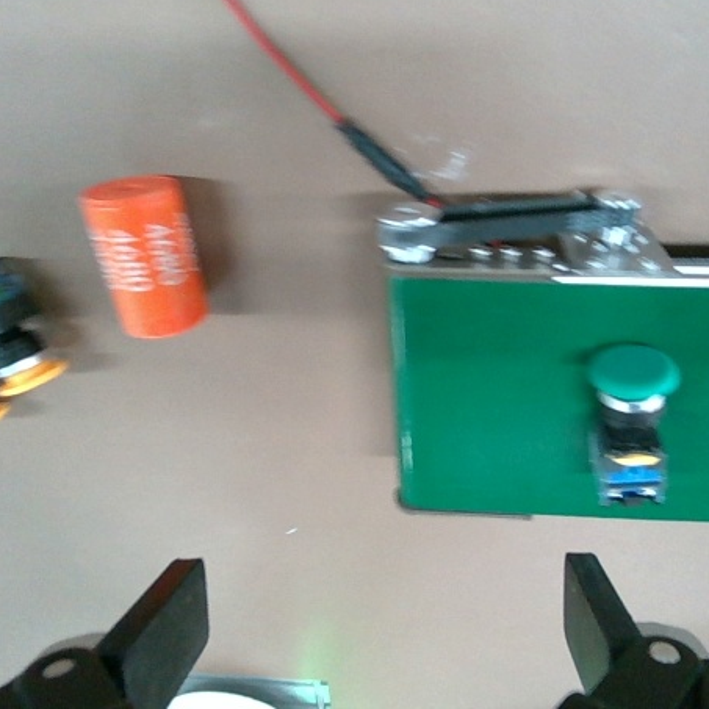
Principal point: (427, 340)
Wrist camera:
The camera defines the axes x right, y down, z forward. What's the position of the green-capped button relative to it in centimeters? 9.6, 1.5, 29.1
Estimate where the orange cylinder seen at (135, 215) is relative to the camera in 3D, returning x, y, z in centimeters with axes x right, y down, z forward. -14.7, -6.3, 30.4
